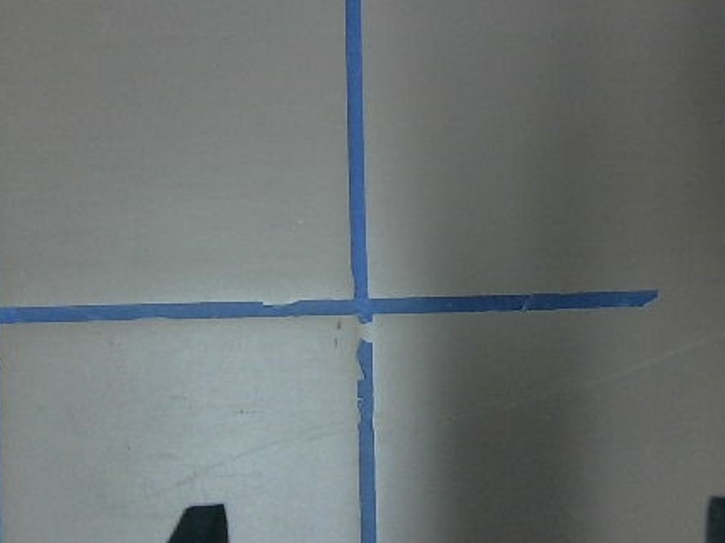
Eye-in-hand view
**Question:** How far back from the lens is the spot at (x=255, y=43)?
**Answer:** approximately 49.2 centimetres

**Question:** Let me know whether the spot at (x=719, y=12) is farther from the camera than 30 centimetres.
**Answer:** yes

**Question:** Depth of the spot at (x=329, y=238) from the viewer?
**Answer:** approximately 49.5 centimetres

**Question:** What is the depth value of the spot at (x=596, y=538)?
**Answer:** approximately 49.3 centimetres

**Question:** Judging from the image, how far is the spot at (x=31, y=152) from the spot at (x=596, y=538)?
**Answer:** approximately 43.3 centimetres

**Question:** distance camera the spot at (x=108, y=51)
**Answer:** approximately 49.9 centimetres

